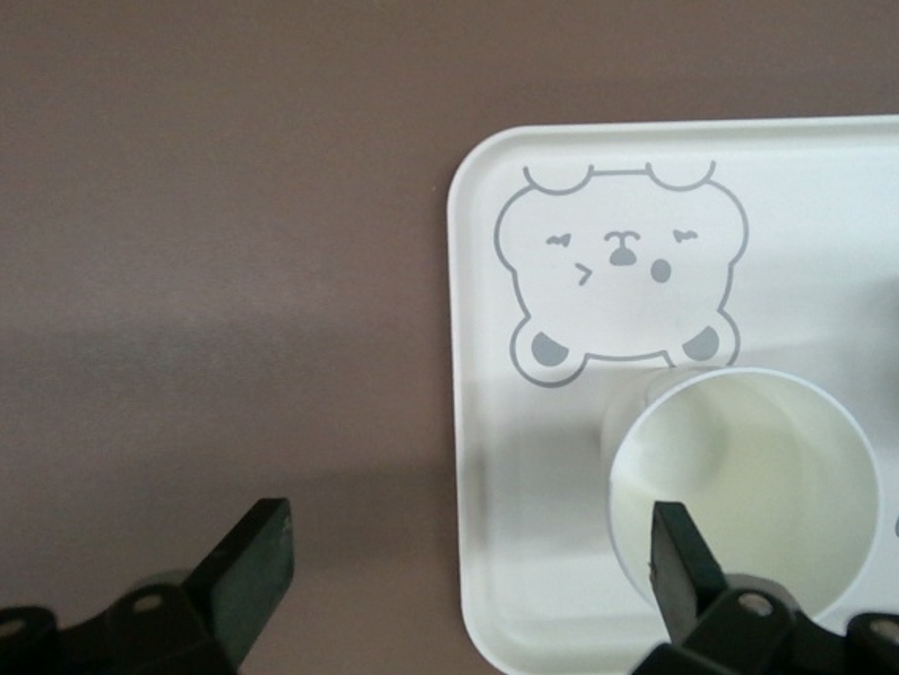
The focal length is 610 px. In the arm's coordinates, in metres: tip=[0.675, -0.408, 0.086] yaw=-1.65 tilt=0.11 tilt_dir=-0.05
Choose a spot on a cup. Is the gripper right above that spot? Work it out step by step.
Cup: pixel (748, 426)
Where the gripper would land: (485, 459)
Error right in the image ≈ 0.106 m
Error up in the image ≈ 0.012 m
Image right, in the arm's axes = (cos(yaw), sin(yaw)) = (cos(-1.65), sin(-1.65)) = (-0.079, -0.997)
Image up, in the arm's axes = (-sin(yaw), cos(yaw)) = (0.997, -0.079)
Move = error right × image right + error up × image up = 0.106 × (-0.079, -0.997) + 0.012 × (0.997, -0.079) = (0.004, -0.107) m
Target = tip + move = (0.675, -0.408) + (0.004, -0.107) = (0.679, -0.515) m
Distance to move = √(0.004² + (-0.107)²) = 0.107 m
Lined up (within 0.02 m)? 0.107 ≥ 0.02, so no
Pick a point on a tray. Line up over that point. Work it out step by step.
Tray: pixel (836, 253)
Where the gripper would land: (485, 459)
Error right in the image ≈ 0.145 m
Error up in the image ≈ 0.083 m
Image right, in the arm's axes = (cos(yaw), sin(yaw)) = (cos(-1.65), sin(-1.65)) = (-0.079, -0.997)
Image up, in the arm's axes = (-sin(yaw), cos(yaw)) = (0.997, -0.079)
Move = error right × image right + error up × image up = 0.145 × (-0.079, -0.997) + 0.083 × (0.997, -0.079) = (0.071, -0.151) m
Target = tip + move = (0.675, -0.408) + (0.071, -0.151) = (0.746, -0.559) m
Distance to move = √(0.071² + (-0.151)²) = 0.167 m
Lined up before moving (within 0.02 m)? 0.167 ≥ 0.02, so no
